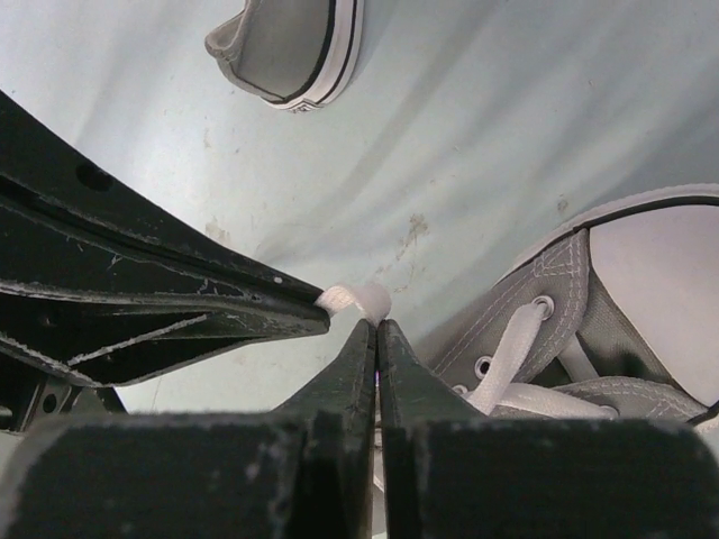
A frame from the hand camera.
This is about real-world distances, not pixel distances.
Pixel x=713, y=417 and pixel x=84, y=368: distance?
It's about 0.208 meters.
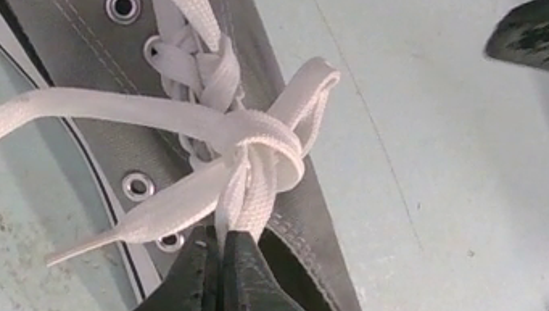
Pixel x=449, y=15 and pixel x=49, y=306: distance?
It's about 0.227 meters.
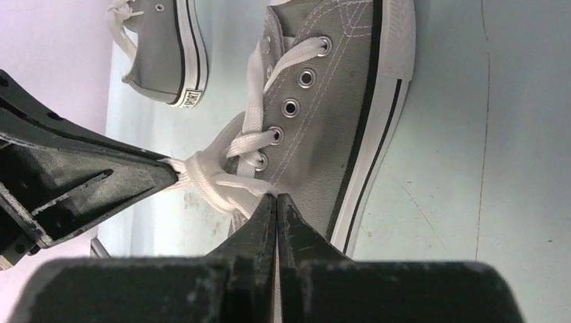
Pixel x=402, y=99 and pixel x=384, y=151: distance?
It's about 0.028 meters.
